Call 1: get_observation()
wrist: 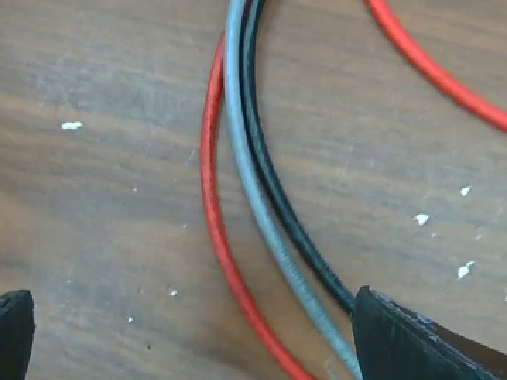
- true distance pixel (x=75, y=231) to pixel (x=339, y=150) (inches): 4.6
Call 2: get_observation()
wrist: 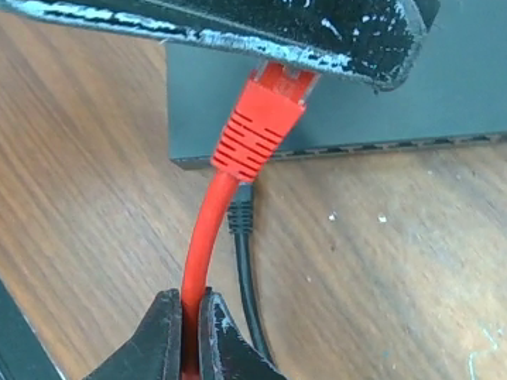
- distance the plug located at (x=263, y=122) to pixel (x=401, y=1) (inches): 1.4
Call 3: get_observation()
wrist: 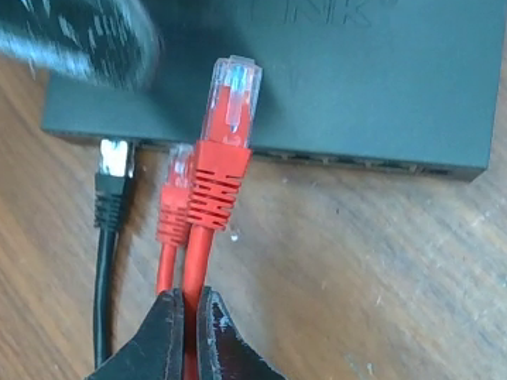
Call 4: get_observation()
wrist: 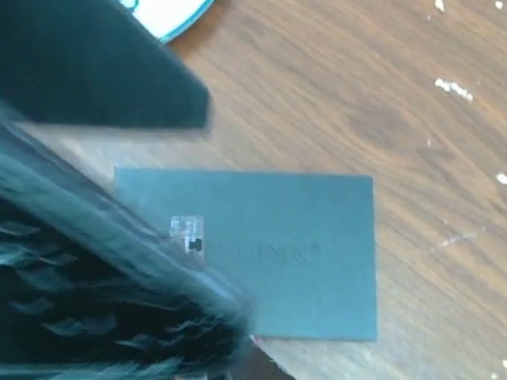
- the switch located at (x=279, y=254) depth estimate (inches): 13.1
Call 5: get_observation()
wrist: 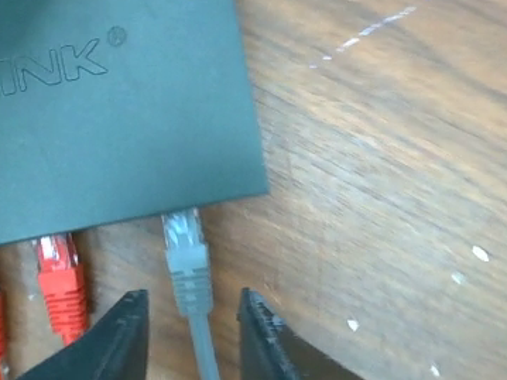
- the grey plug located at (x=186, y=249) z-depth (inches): 6.7
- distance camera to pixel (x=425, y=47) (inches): 7.5
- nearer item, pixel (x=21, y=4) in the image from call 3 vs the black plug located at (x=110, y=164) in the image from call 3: pixel (x=21, y=4) in the image from call 3
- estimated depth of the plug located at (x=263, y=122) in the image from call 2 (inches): 4.9
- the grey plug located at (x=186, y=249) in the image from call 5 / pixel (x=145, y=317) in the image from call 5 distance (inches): 1.8
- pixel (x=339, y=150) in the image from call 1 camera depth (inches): 9.2
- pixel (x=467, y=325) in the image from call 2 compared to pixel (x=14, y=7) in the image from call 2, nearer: pixel (x=14, y=7) in the image from call 2
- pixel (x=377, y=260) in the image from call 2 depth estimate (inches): 10.0
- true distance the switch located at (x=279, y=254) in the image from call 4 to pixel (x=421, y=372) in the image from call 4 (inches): 4.6
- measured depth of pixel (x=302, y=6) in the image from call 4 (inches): 16.1
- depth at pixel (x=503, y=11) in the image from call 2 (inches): 9.4
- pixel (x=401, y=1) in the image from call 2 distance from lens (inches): 4.1
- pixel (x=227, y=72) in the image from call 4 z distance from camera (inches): 15.3
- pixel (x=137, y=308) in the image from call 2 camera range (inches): 10.5
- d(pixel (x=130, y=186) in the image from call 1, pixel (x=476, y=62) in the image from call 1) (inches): 5.8
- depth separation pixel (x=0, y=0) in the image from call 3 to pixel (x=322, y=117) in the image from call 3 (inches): 3.6
